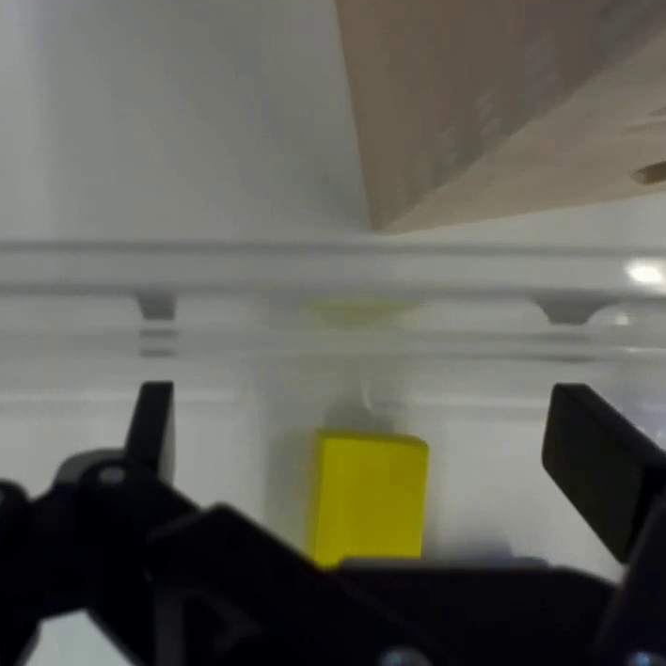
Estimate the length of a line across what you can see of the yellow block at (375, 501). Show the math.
True size ≈ 3.2 cm
Opposite edges: (310, 497), (425, 505)
Apparent size = √((425 - 310)² + (505 - 497)²) = 115 px
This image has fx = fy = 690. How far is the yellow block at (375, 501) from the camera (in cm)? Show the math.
Depth = focal length · true size / apparent size = 690 · 3.2 / 115 = 19.2 cm
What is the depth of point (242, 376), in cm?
20.3
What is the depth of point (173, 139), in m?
0.20
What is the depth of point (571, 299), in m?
0.21
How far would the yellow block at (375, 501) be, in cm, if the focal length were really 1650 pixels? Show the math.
Depth = focal length · true size / apparent size = 1650 · 3.2 / 115 = 45.9 cm
